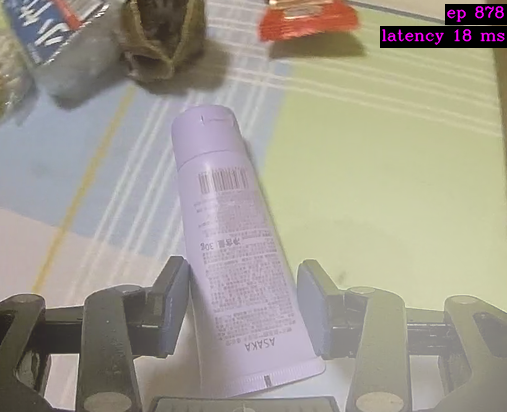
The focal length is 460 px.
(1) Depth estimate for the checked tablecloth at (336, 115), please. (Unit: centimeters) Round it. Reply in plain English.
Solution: Around 22 centimetres.
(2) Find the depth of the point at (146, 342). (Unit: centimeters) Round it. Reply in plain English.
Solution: 10 centimetres from the camera.
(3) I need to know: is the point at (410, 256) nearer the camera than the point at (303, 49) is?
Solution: Yes.
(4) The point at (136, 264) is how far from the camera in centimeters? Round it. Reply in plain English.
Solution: Estimated at 19 centimetres.
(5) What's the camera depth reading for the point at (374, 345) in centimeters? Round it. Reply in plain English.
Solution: Depth: 8 centimetres.
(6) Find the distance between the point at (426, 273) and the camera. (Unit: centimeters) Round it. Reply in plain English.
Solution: Estimated at 18 centimetres.
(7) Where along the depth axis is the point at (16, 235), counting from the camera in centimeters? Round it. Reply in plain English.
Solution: Roughly 19 centimetres from the viewpoint.
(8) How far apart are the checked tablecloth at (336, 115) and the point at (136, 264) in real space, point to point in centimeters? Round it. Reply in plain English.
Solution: Close to 11 centimetres.
